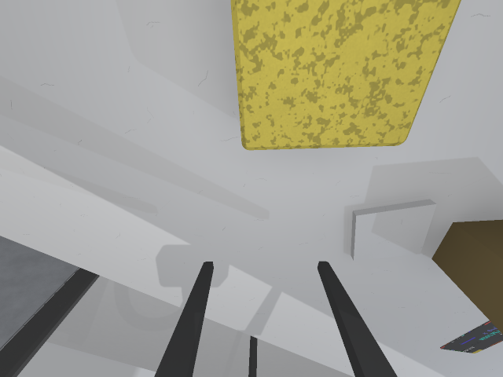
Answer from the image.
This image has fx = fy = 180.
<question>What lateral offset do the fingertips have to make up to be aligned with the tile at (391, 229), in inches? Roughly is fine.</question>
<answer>4 in to the right</answer>
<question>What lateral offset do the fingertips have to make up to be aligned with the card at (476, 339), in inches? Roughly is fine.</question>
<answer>11 in to the right</answer>
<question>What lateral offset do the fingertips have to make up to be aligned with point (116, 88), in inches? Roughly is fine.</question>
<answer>3 in to the left</answer>
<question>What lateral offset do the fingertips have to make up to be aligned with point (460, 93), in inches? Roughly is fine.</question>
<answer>4 in to the right</answer>
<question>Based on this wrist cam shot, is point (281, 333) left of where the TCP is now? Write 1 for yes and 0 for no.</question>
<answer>0</answer>
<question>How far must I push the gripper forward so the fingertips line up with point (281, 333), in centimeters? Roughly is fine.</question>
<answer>3 cm</answer>
